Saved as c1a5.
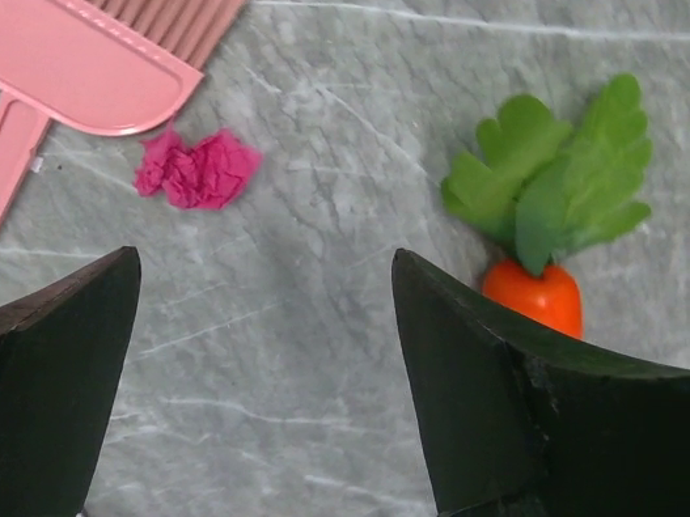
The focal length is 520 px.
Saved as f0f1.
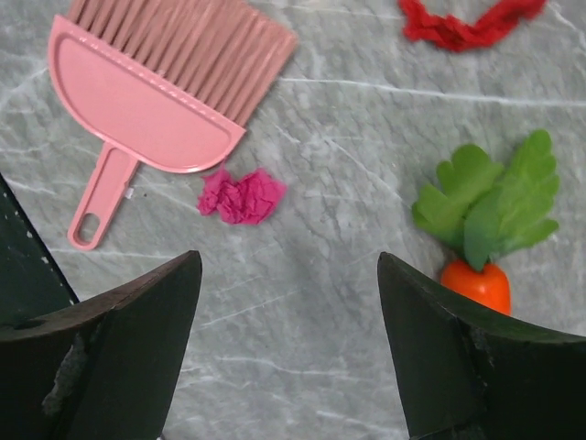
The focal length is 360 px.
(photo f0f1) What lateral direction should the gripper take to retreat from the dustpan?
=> right
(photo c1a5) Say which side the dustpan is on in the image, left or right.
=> left
